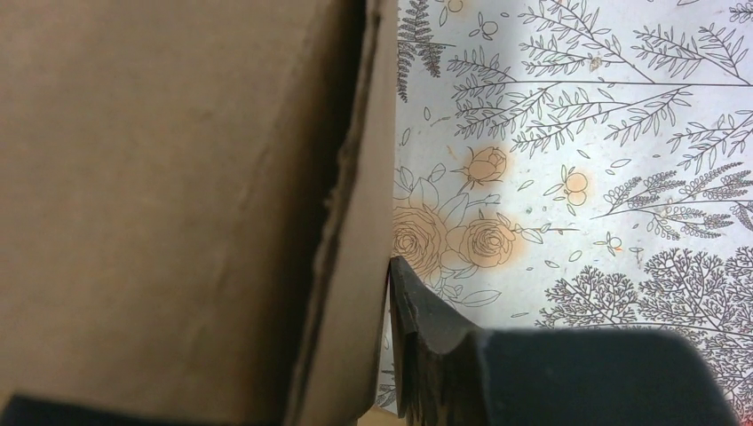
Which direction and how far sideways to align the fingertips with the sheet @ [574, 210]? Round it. The TCP must translate sideways to align with the sheet @ [574, 210], by 4 inches to the right.
